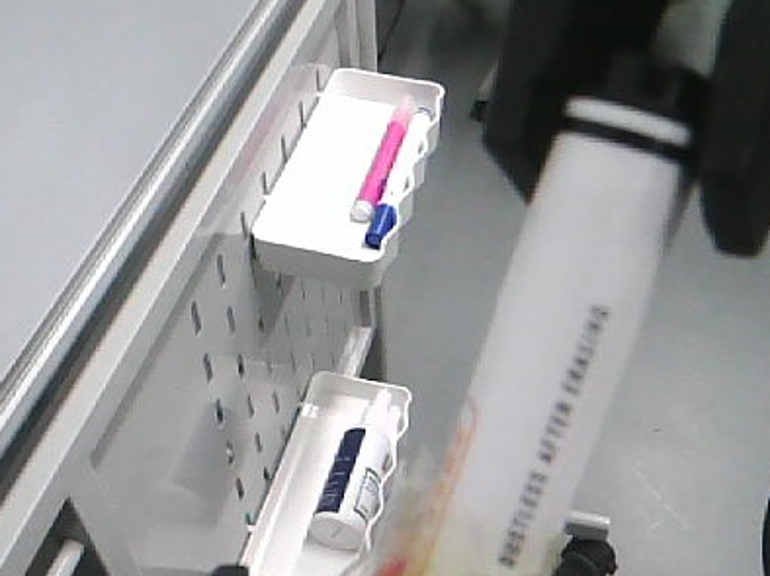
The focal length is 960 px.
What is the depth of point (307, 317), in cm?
75.1
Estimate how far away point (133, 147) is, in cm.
41.7
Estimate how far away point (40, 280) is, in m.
0.361
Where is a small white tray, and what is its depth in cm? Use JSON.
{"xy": [307, 235], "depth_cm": 60.6}
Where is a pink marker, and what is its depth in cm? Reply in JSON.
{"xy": [385, 155], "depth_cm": 67.0}
